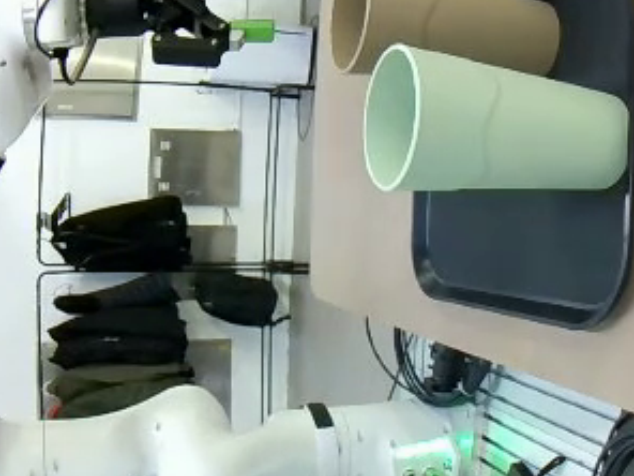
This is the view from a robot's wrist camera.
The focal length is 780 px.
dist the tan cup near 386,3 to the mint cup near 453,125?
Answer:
Looks like 12.6 cm.
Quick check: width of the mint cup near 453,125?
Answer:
Just about 7.2 cm.
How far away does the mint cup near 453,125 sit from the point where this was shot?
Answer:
41.9 cm, roughly.
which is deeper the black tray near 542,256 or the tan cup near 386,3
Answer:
The black tray is the farther one.
